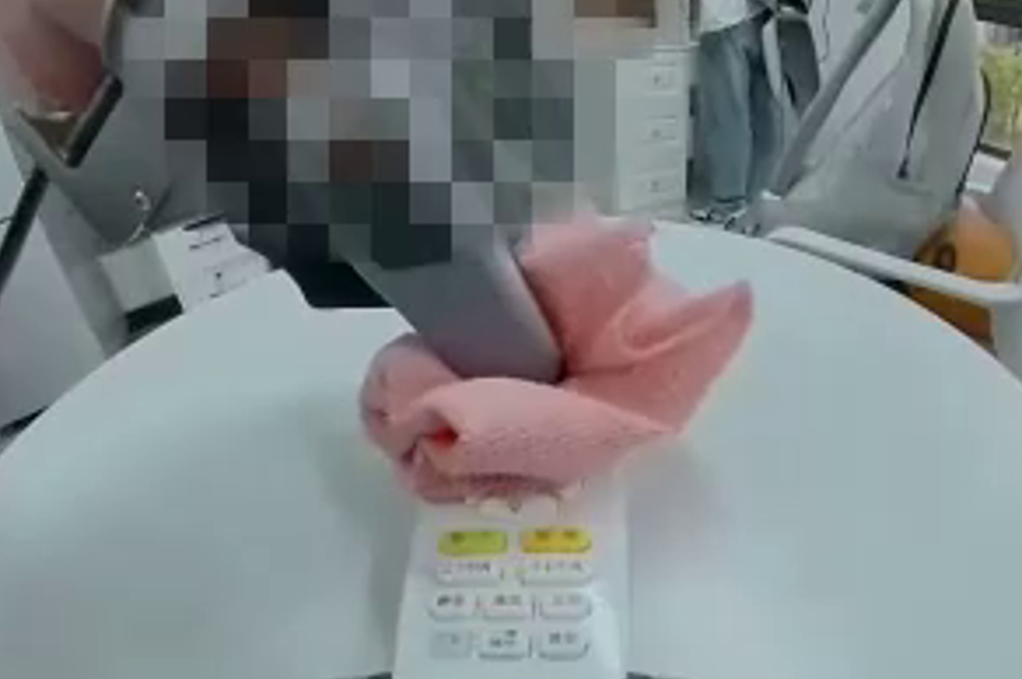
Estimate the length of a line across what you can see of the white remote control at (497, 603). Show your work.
True size ≈ 4.9 cm
Endpoints: (404, 603), (624, 603)
Size in the image = 624 - 404 = 220 px
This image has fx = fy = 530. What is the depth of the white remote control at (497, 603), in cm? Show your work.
Depth = focal length × true size / size in the image = 530 × 4.9 / 220 = 11.8 cm
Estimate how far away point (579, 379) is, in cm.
15.1
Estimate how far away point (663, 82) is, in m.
1.996
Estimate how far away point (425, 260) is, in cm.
11.7
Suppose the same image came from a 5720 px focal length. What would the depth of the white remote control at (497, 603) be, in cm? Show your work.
Depth = focal length × true size / size in the image = 5720 × 4.9 / 220 = 127.4 cm
